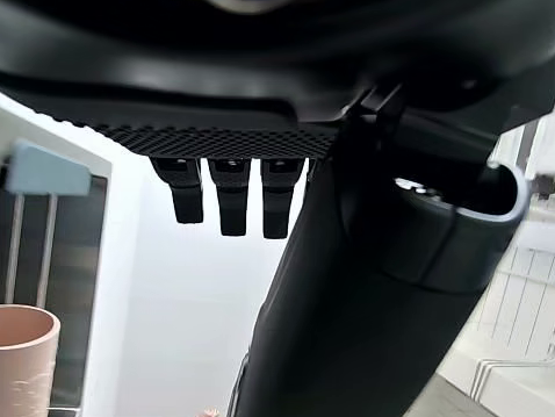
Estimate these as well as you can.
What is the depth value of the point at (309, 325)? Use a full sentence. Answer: Measured from the camera, the point at (309, 325) is 68mm away.
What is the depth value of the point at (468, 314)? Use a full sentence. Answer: Measured from the camera, the point at (468, 314) is 66mm away.
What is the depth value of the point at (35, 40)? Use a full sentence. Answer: Measured from the camera, the point at (35, 40) is 51mm away.
